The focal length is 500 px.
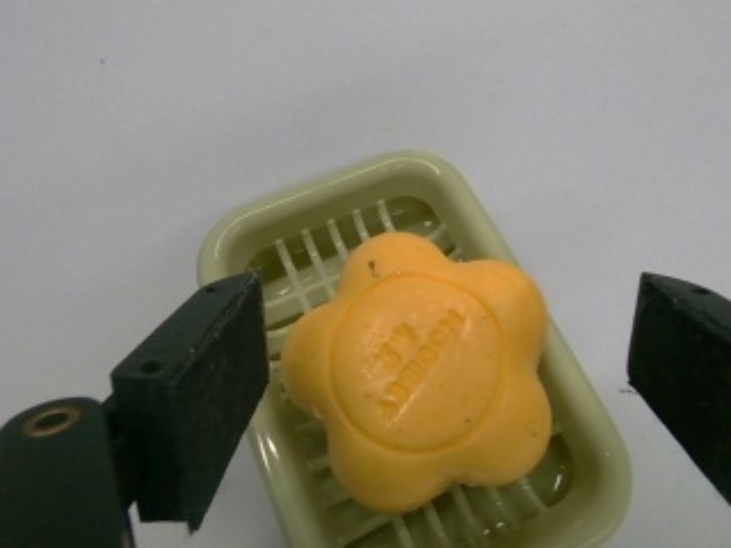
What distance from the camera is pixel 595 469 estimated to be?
0.390ft

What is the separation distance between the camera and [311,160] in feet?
0.636

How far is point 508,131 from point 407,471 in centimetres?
14.6

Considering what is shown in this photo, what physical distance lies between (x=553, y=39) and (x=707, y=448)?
0.640 ft

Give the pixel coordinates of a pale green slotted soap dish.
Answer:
(254,234)

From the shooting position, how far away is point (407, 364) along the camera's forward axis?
4.08 inches

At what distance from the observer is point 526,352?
0.353 feet

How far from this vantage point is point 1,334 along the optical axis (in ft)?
0.558

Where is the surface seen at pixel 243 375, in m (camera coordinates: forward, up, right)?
(0.087, -0.018, -0.021)

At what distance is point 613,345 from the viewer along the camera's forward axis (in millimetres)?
161

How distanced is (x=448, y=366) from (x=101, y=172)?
160 mm

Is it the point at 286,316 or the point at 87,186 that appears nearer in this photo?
the point at 286,316

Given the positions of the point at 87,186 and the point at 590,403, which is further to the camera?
the point at 87,186

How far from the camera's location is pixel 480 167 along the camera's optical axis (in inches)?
7.51

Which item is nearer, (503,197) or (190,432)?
(190,432)

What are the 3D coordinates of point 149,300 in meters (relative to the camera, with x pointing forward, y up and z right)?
(0.173, -0.009, -0.073)

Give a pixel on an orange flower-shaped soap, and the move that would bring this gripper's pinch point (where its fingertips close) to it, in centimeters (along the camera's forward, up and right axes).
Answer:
(421,371), offset (-1.0, -1.3, -0.5)

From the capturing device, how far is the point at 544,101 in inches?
7.96
